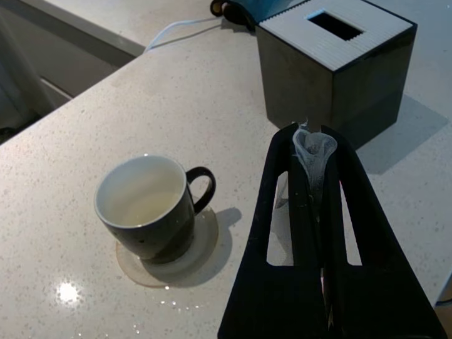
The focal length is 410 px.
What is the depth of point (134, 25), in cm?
74.4
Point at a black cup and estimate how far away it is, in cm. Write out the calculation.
Position in the image: (147, 209)
Opposite edges: (129, 249), (170, 160)
Size in the image = √((170 − 129)² + (249 − 160)²) = 98 px
Physical size ≈ 9.6 cm
Distance from the camera = focal length × physical size / size in the image = 410 × 9.6 / 98 = 40.2 cm
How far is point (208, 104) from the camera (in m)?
0.59
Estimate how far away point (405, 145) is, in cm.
51.9
